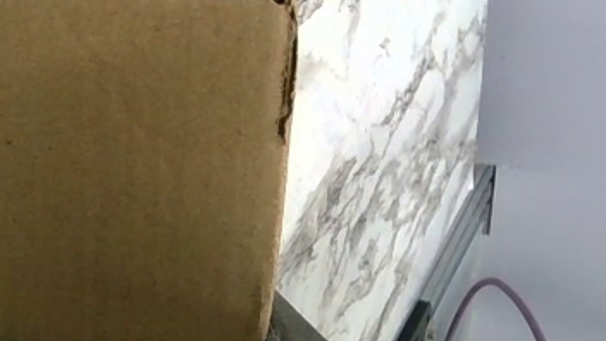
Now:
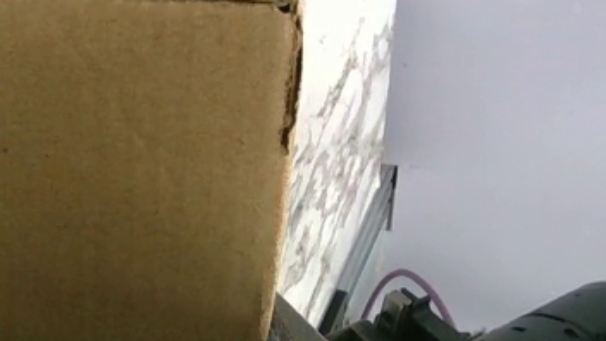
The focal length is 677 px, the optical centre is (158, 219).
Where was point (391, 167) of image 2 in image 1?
[489, 167]
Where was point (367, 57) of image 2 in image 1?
[449, 55]
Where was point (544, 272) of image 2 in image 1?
out of view
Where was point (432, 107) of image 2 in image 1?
[534, 103]
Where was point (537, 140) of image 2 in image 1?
out of view
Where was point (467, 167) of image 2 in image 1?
[575, 168]
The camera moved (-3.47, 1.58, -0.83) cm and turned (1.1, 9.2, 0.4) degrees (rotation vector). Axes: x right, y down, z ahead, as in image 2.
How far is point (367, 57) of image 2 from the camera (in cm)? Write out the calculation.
Match in image 1: (449, 55)
Lens distortion: small
With the camera's turn undone = (449, 55) rotated by (-1.1, -9.2, -0.4) degrees = (326, 75)
Shift in x = 326 - 367 = -41 px
Pixels from centre = 326 - 158 = 168 px
Depth = (focal length × move right - pixels from centre × move ahead) / shift = (677 × (-3.47) - 168 × (-0.83)) / (-41) = (-2349.19 - (-139.44)) / (-41) = -2209.75 / (-41) = 53.9 cm
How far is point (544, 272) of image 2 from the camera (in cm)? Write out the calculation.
Match in image 1: out of view, so can't triangulate
Estimated depth ≈ 75.2 cm
